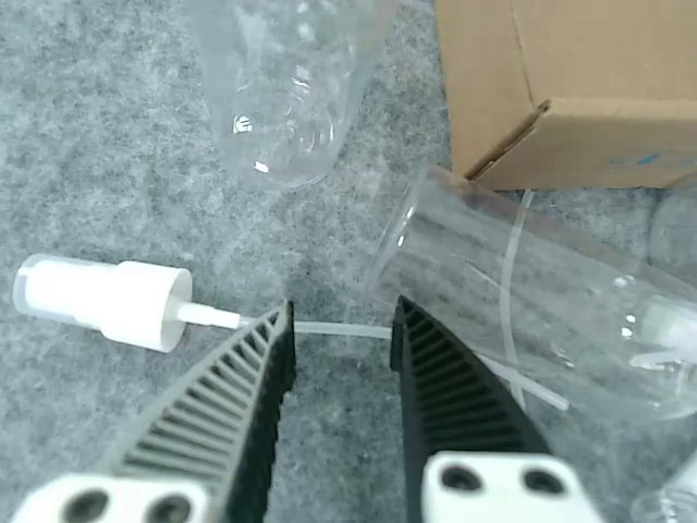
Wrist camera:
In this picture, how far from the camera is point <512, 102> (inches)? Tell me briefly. Roughly 5.4 in.
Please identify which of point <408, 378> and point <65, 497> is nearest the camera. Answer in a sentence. Point <65, 497> is the nearer one.
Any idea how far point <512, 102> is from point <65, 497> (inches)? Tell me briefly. Roughly 5.3 in in a straight line.
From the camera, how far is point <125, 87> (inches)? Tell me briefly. Somewhere near 7.2 in.
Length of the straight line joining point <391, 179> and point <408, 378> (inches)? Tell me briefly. 3.6 in
